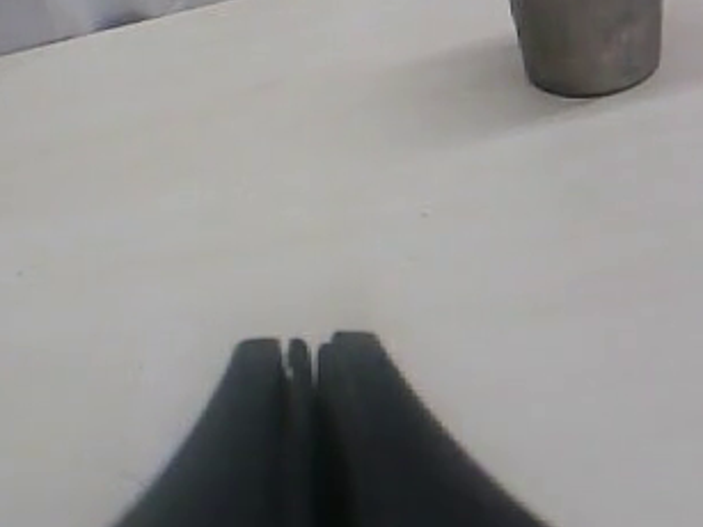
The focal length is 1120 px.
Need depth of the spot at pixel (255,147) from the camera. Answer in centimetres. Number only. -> 53.6
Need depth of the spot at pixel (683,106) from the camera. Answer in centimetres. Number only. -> 48.8
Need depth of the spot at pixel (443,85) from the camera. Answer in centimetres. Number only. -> 54.5
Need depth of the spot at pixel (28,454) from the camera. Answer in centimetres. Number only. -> 40.1
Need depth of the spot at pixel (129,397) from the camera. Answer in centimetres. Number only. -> 41.4
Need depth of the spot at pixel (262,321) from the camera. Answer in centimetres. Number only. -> 43.2
